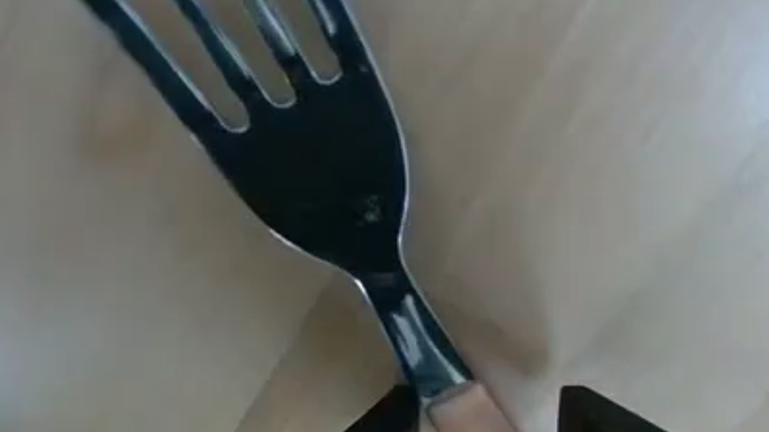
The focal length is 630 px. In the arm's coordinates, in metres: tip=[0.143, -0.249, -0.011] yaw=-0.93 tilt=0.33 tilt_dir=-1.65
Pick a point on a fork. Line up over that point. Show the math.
Fork: pixel (313, 132)
Spot straight below the gripper: (487, 409)
Gap right in the image ≈ -0.025 m
Gap up in the image ≈ 0.050 m
Image right, in the arm's axes = (cos(yaw), sin(yaw)) = (cos(-0.93), sin(-0.93)) = (0.598, -0.802)
Image up, in the arm's axes = (-sin(yaw), cos(yaw)) = (0.802, 0.598)
Move = gap right × image right + gap up × image up = -0.025 × (0.598, -0.802) + 0.050 × (0.802, 0.598) = (0.025, 0.050) m
New position = tip + move = (0.143, -0.249) + (0.025, 0.050) = (0.168, -0.199) m
Distance to move = √(0.025² + 0.050²) = 0.056 m
Lined up to begin with (within 0.02 m)? 0.056 ≥ 0.02, so no
